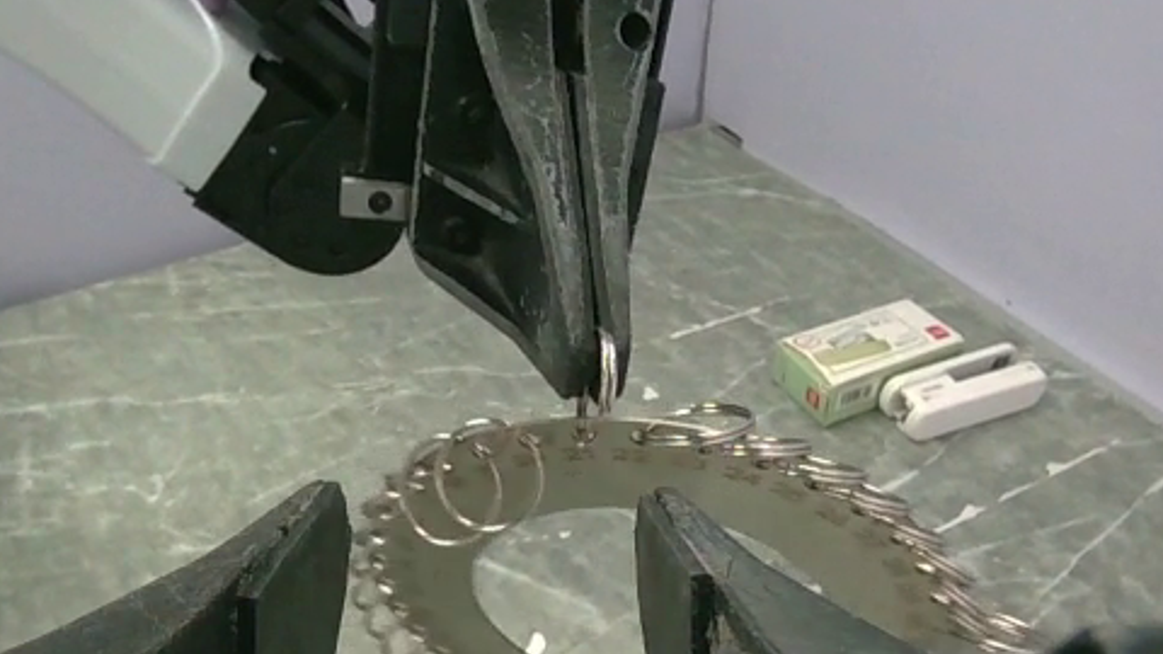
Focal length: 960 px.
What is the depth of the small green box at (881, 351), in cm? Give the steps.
Actual size ~ 11.6 cm
Edge pixels: (786, 390), (946, 326)
Size in pixels = sqrt((946 - 786)**2 + (390 - 326)**2) = 172 px
Depth = focal length * actual size / size in pixels = 960 * 11.6 / 172 = 64.7 cm
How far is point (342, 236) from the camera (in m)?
0.323
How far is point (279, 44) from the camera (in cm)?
29.3
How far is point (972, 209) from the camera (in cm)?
72.1
